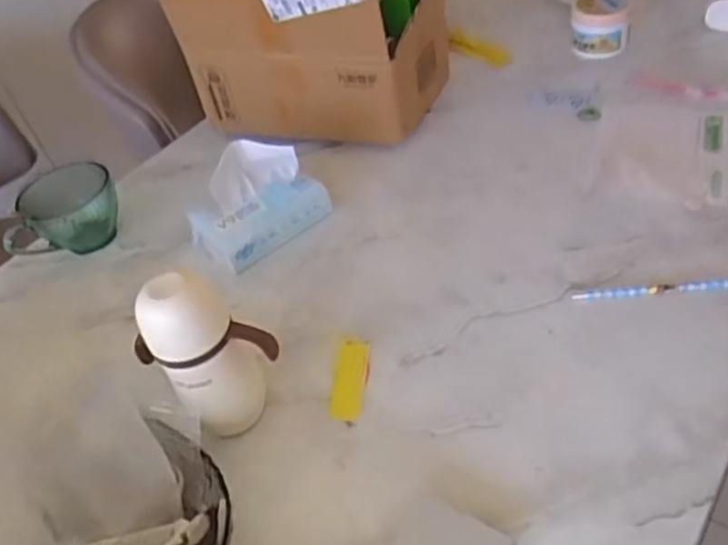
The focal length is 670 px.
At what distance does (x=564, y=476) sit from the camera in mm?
534

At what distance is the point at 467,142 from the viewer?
0.856m

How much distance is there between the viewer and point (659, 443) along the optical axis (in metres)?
0.541

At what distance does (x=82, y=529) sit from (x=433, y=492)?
0.851 feet

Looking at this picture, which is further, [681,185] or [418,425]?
[681,185]

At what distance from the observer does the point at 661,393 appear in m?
0.574

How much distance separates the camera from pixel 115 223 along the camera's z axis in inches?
34.86

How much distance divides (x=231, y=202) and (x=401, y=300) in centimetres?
23.0

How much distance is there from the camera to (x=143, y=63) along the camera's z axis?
47.91 inches

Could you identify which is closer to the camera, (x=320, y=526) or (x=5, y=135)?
(x=320, y=526)

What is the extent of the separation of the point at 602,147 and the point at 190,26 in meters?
0.529

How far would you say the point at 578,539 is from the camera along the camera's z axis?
1.621 ft

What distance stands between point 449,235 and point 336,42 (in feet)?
0.877

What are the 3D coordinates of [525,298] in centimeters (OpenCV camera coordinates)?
(16.1, 2.5, 66.4)

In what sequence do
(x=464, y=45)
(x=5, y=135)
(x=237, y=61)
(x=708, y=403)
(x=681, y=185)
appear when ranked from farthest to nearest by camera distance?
1. (x=5, y=135)
2. (x=464, y=45)
3. (x=237, y=61)
4. (x=681, y=185)
5. (x=708, y=403)

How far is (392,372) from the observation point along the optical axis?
63.0cm

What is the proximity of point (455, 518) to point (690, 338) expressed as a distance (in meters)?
0.274

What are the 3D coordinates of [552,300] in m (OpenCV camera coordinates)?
(0.185, 0.028, 0.654)

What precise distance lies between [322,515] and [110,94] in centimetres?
86.9

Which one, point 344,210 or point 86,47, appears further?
point 86,47

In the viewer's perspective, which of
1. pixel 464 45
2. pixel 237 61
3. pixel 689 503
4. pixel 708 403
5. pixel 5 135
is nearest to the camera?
pixel 689 503

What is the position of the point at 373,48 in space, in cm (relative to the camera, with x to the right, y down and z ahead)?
(1.1, -26.1, 77.4)

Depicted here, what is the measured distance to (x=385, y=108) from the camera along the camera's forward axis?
0.869 m
